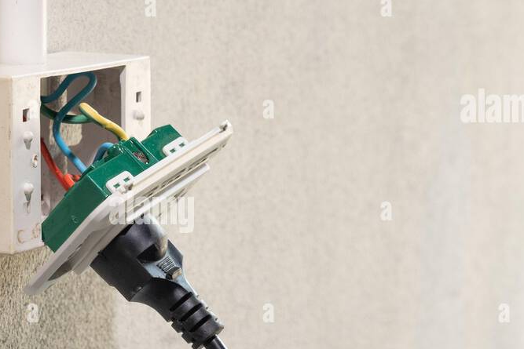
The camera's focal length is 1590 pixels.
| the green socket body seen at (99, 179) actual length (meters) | 0.07 |
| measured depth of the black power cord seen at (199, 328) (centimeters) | 68 |
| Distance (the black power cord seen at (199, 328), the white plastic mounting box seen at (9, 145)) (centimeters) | 12 |
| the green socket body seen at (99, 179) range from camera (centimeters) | 62 |
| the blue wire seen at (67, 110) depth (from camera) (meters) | 0.70 |
